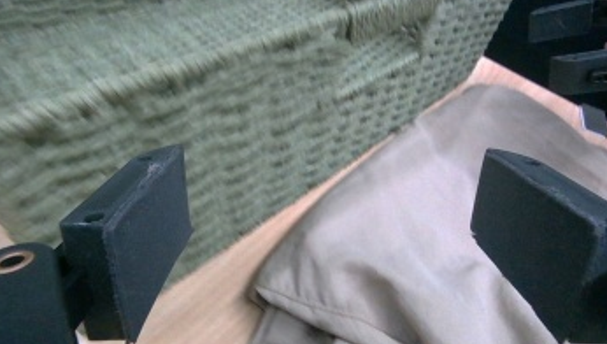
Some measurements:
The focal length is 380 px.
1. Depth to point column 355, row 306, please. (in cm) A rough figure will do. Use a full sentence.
Along the camera's viewing axis, point column 355, row 306 is 17 cm out.
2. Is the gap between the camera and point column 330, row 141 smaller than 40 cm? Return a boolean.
true
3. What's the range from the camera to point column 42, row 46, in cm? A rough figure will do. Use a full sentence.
As far as I can tell, point column 42, row 46 is 29 cm from the camera.
